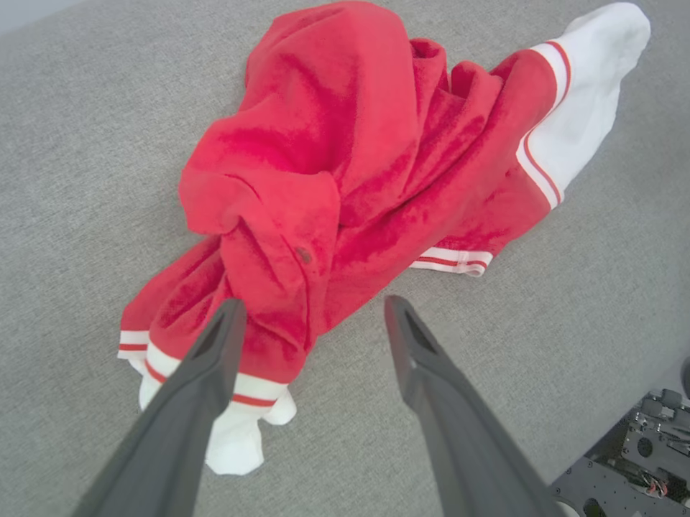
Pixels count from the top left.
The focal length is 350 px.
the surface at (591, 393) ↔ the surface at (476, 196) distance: 6.9 inches.
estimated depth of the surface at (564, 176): 10.1 inches.
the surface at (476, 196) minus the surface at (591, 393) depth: -2.2 inches.
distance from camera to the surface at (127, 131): 8.6 inches.
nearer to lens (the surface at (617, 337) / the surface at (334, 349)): The surface at (334, 349).
